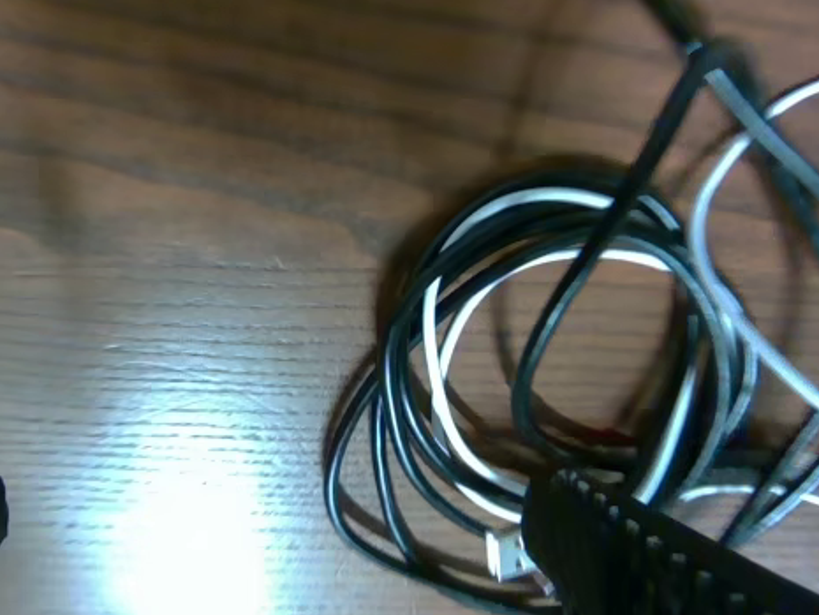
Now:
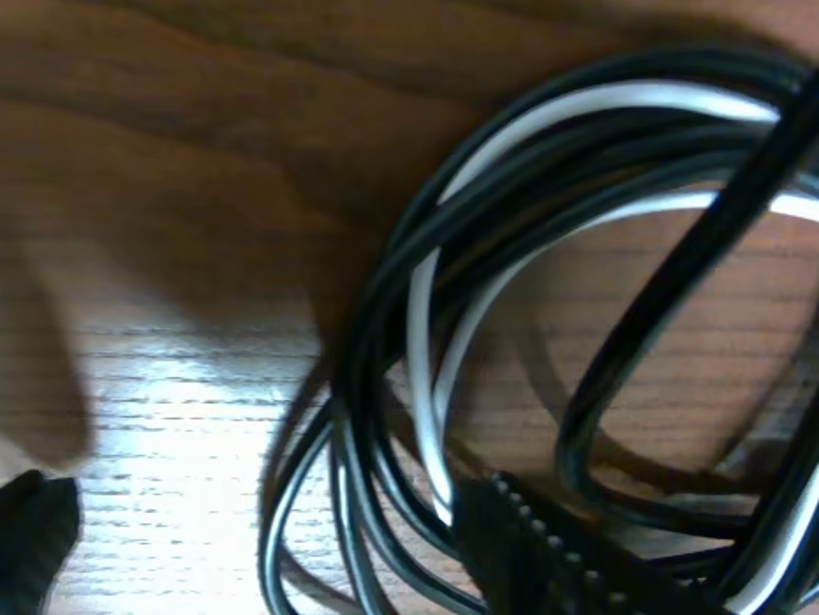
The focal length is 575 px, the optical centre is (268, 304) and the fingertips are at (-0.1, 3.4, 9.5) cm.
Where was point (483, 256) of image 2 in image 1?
[465, 283]
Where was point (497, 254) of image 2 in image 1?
[473, 282]
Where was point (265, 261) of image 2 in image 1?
[338, 285]
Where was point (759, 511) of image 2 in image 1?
[640, 451]
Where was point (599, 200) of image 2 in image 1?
[528, 252]
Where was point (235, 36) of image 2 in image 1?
[326, 156]
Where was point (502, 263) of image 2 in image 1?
[475, 289]
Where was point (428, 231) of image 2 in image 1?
[435, 267]
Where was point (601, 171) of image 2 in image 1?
[528, 236]
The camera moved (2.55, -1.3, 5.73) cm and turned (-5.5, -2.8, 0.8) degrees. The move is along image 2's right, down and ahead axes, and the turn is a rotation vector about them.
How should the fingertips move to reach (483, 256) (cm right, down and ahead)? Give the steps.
Match in image 1: (465, 283)
Lens distortion: small
Without the rotation = (465, 283) rotated by (5.5, 2.8, -0.8) degrees = (498, 223)
Disparity in y = 223 − 256 = -33 px
Pixels from centre = 223 − 304 = -81 px
Depth = (focal length × move down − pixels from centre × move ahead) ÷ disparity = (575 × (-1.3) − (-81) × 5.73) ÷ (-33) = (-747.5 − (-464.13)) ÷ (-33) = -283.37 ÷ (-33) = 8.6 cm
Right of the camera = (x − centre x) × depth ÷ focal length = (483 − 268) × 8.6 ÷ 575 = 3.2 cm
Down from the camera = (y − centre y) × depth ÷ focal length = (256 − 304) × 8.6 ÷ 575 = -0.7 cm
Offset = (right, down, depth) − fingertips = (3.2, -0.7, 8.6) − (-0.1, 3.4, 9.5) = (3.3, -4.1, -0.9) cm
Between the fingers? no
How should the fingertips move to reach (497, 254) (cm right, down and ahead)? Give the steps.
Match in image 1: (473, 282)
Lens distortion: small
Without the rotation = (473, 282) rotated by (5.5, 2.8, -0.8) degrees = (506, 222)
Disparity in y = 222 − 254 = -32 px
Pixels from centre = 222 − 304 = -82 px
Depth = (focal length × move down − pixels from centre × move ahead) ÷ disparity = (575 × (-1.3) − (-82) × 5.73) ÷ (-32) = (-747.5 − (-469.86)) ÷ (-32) = -277.64 ÷ (-32) = 8.7 cm
Right of the camera = (x − centre x) × depth ÷ focal length = (497 − 268) × 8.7 ÷ 575 = 3.5 cm
Down from the camera = (y − centre y) × depth ÷ focal length = (254 − 304) × 8.7 ÷ 575 = -0.8 cm
Offset = (right, down, depth) − fingertips = (3.5, -0.8, 8.7) − (-0.1, 3.4, 9.5) = (3.6, -4.2, -0.8) cm
Between the fingers? no
